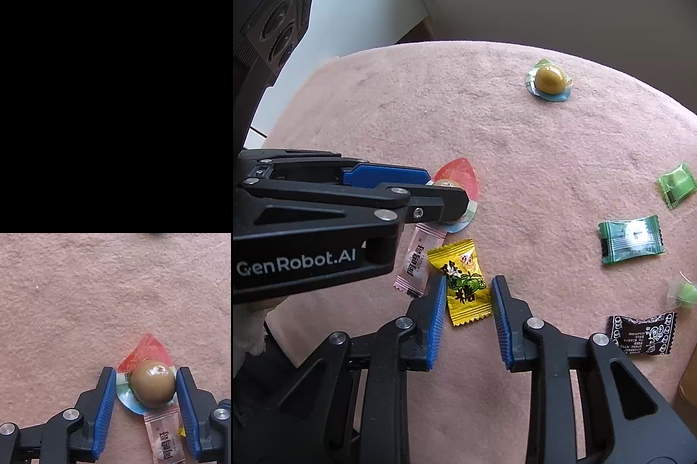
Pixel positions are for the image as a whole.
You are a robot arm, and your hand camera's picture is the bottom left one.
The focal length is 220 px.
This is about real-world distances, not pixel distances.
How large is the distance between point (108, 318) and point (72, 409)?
0.215 feet

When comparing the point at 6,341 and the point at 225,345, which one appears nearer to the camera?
the point at 6,341

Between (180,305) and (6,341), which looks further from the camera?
(180,305)

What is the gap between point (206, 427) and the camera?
7.5 centimetres

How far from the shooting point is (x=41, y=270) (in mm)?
128

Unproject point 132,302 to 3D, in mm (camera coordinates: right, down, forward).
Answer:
(11, -30, 139)

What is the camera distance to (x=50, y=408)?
0.399 feet

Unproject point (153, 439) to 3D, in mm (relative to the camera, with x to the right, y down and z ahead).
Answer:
(22, 57, 126)

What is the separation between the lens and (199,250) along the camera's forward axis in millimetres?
157

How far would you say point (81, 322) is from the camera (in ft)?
0.430

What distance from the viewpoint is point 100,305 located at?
135 mm

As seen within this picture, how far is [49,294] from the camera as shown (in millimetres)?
128

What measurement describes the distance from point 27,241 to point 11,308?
48 mm

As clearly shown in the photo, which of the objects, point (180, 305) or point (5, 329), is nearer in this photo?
point (5, 329)

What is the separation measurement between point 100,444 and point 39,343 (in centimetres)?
7.1

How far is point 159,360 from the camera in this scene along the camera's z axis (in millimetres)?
134

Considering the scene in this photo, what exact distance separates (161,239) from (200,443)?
14.3 centimetres

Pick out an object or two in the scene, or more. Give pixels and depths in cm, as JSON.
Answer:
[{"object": "red-topped pack", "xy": [151, 382], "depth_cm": 11.7}, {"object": "pink sachet", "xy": [164, 442], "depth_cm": 12.7}]
